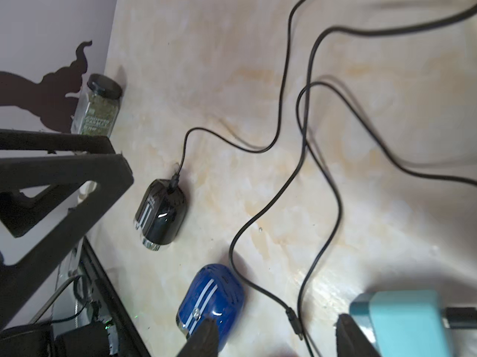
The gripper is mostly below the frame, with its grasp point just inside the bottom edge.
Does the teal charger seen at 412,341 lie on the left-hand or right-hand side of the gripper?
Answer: right
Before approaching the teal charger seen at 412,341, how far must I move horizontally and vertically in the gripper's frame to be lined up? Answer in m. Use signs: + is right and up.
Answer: 0.067, -0.032
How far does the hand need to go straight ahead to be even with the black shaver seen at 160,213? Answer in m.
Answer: 0.164
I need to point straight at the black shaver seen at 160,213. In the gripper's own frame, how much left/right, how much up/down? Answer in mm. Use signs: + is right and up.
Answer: -125, -52
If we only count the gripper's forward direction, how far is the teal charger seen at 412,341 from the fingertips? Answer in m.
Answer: 0.018
